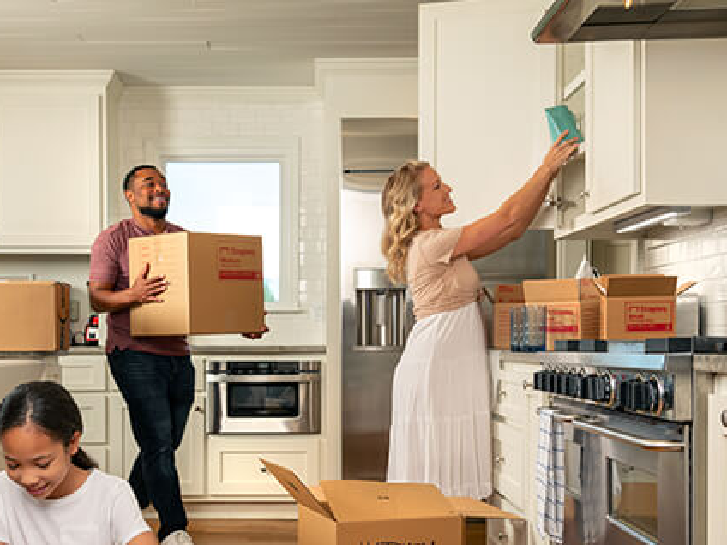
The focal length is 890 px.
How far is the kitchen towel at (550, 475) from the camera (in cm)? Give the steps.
Edges: (550, 409), (550, 541)
True size: about 34.5 cm
Apparent size = 541 - 409 = 132 px
Depth = focal length * true size / apparent size = 890 * 34.5 / 132 = 232.6 cm
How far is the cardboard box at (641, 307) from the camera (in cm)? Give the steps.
Edges: (599, 307), (676, 307)
True size: about 21.2 cm
Apparent size = 676 - 599 = 77 px
Depth = focal length * true size / apparent size = 890 * 21.2 / 77 = 245.0 cm
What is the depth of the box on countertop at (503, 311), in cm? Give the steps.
Edges: (508, 284), (507, 349)
True size: about 23.0 cm
Apparent size = sqrt((508 - 507)^2 + (349 - 284)^2) = 65 px
Depth = focal length * true size / apparent size = 890 * 23.0 / 65 = 314.9 cm
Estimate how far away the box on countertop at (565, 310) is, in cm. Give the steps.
Edges: (522, 294), (600, 294)
True size: about 22.6 cm
Apparent size = 600 - 522 = 78 px
Depth = focal length * true size / apparent size = 890 * 22.6 / 78 = 257.9 cm
